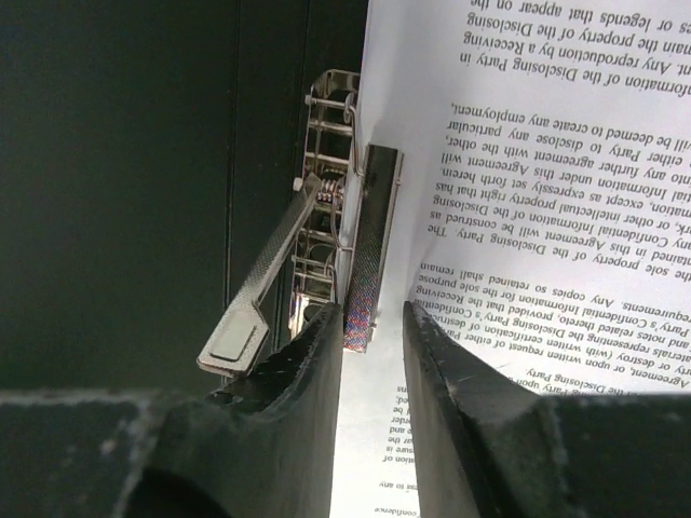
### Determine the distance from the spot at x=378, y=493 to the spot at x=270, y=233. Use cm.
about 11 cm

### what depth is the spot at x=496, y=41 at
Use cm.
about 11 cm

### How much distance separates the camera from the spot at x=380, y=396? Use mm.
about 163 mm

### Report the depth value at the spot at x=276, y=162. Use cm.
about 14 cm

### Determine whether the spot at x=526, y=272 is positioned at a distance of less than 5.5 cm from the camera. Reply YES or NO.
NO

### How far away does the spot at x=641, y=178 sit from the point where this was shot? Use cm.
about 12 cm

